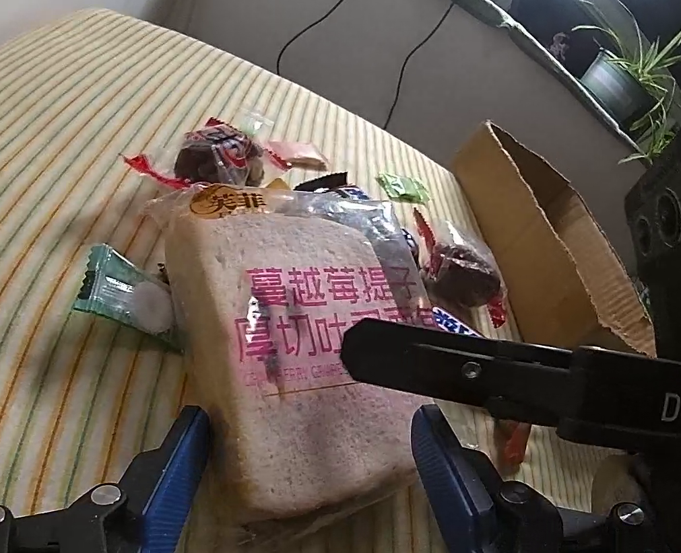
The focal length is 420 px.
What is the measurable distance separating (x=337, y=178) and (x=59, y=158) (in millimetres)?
155

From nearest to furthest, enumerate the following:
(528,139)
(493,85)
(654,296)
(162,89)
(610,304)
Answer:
(654,296)
(162,89)
(610,304)
(493,85)
(528,139)

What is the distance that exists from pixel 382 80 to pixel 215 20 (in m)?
0.28

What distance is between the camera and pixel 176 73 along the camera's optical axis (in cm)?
24.5

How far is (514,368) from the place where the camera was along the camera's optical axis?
8.5 cm

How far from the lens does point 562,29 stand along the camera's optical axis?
1104 millimetres

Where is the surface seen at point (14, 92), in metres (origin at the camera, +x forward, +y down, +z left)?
(0.157, -0.106, 0.175)

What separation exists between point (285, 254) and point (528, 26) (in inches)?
58.03

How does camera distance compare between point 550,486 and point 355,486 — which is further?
point 550,486

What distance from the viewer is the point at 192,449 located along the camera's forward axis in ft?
0.29

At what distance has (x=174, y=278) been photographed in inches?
4.77

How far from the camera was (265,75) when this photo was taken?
1.019 ft

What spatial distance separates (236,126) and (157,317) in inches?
6.28

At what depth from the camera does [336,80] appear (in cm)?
61.1

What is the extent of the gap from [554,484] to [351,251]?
0.608 feet

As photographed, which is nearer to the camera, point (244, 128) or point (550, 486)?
point (550, 486)

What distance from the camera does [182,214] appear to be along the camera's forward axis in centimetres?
12.3

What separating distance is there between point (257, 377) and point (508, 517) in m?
0.07

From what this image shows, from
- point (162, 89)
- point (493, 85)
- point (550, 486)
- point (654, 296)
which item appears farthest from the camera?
point (493, 85)

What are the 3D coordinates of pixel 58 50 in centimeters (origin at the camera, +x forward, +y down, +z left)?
(19.7, -15.5, 18.2)

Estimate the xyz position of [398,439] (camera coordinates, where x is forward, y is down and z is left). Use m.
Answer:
(0.119, 0.050, -0.018)

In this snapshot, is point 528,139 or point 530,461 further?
point 528,139

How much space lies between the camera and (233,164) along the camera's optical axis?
0.17 metres
